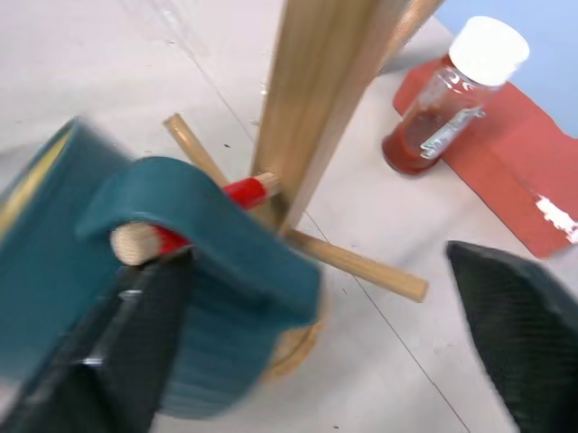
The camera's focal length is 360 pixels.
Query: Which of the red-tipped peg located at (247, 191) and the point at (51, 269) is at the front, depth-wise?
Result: Closer: the point at (51, 269)
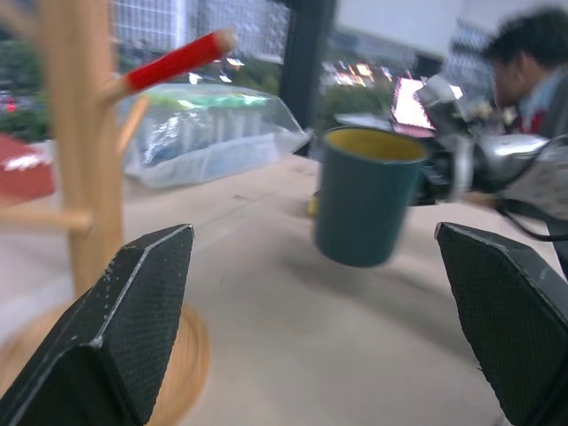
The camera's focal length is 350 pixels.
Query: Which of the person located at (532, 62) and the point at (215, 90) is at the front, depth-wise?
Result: Closer: the point at (215, 90)
